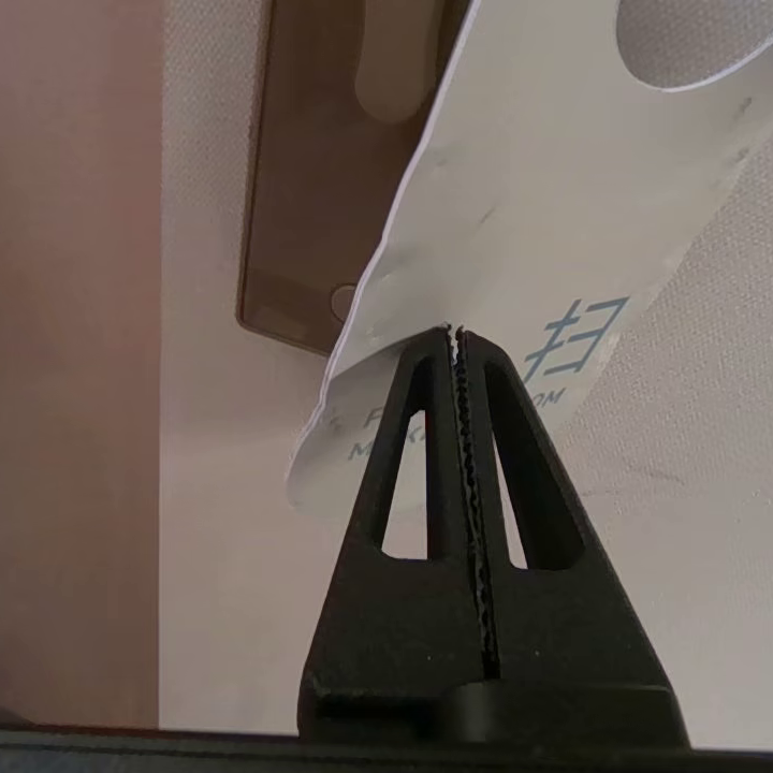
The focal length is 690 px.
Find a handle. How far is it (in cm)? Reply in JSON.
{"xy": [393, 64], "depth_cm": 16.4}
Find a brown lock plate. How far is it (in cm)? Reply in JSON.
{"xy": [307, 216], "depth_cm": 19.4}
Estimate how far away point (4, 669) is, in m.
0.808
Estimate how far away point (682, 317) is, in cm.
20.1
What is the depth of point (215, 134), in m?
0.206
